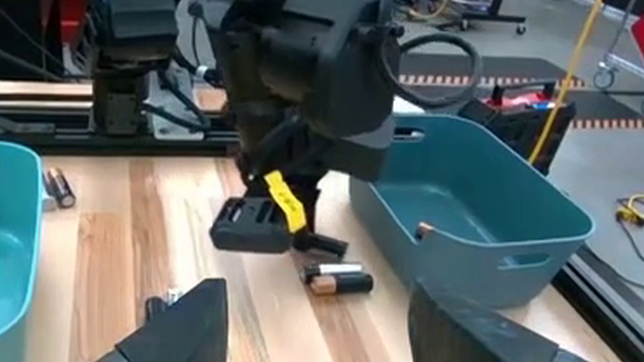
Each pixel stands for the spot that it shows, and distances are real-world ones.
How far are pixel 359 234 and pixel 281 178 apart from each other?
14.4 centimetres

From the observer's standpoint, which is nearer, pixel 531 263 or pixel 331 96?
pixel 331 96

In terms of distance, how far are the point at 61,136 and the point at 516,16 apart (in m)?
4.891

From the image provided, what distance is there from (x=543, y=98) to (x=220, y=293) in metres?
2.441

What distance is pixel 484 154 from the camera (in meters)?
0.570

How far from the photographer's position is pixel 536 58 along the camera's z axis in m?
4.072

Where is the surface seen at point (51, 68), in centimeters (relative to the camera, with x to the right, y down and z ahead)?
(-43.7, -18.2, 87.4)

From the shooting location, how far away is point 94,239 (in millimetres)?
443

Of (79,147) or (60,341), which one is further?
(79,147)

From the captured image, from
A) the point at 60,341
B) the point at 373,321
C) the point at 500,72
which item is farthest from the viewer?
the point at 500,72

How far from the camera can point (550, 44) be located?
443.7cm

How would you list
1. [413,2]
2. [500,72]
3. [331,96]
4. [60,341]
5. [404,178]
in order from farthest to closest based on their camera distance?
[413,2], [500,72], [404,178], [60,341], [331,96]

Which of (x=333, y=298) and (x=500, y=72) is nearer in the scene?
(x=333, y=298)

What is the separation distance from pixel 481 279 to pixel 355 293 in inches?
3.73

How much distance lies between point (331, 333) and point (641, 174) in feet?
9.430

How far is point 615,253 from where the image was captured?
220.1 centimetres

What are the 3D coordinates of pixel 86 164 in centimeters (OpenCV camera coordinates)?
(-23.3, -1.6, 53.5)

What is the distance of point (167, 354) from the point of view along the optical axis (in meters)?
0.071

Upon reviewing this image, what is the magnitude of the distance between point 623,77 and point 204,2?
3.976 m

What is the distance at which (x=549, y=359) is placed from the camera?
0.240 feet

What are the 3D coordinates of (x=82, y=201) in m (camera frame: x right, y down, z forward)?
(-0.214, 0.018, 0.483)

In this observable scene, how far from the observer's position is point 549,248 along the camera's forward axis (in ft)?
1.396

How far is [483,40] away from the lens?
4254 mm
